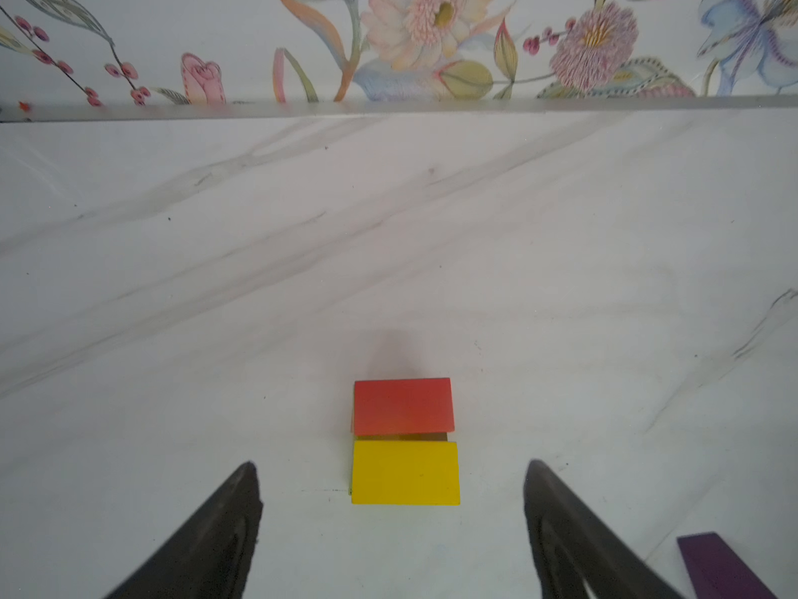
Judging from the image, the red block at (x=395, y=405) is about 6 centimeters long.
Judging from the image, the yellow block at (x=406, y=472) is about 6 centimeters long.
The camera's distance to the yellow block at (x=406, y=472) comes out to 19 centimeters.
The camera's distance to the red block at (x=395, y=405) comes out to 20 centimeters.
